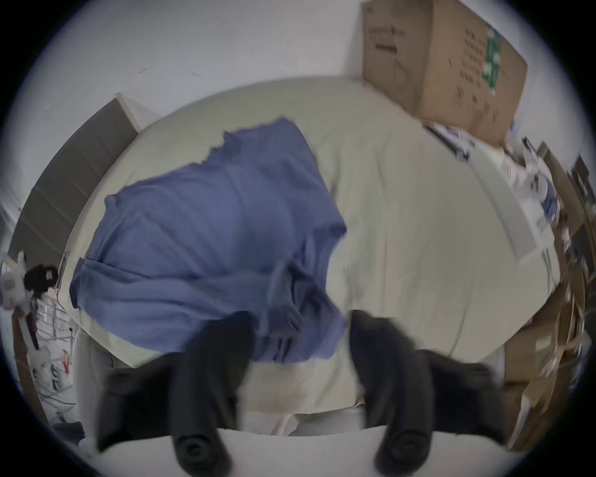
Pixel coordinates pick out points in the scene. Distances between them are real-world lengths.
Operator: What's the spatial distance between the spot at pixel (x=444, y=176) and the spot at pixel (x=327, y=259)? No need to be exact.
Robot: 326mm
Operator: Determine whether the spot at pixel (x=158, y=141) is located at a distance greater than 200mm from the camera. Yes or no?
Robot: yes
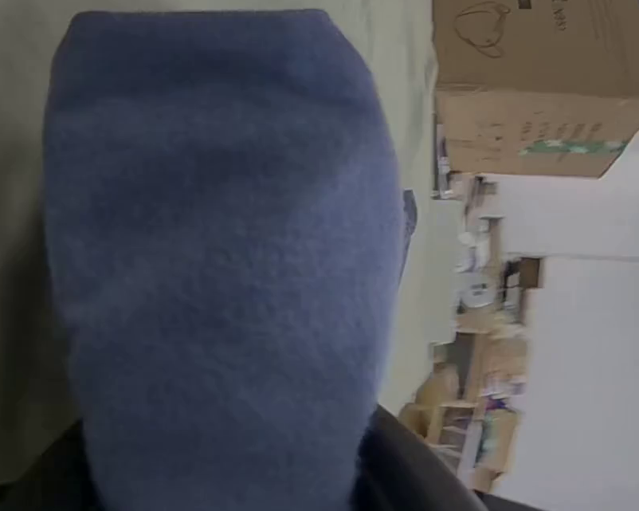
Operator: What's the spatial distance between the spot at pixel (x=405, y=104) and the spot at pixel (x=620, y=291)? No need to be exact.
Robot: 3179mm
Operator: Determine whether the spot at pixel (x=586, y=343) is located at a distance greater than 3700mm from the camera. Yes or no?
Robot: no
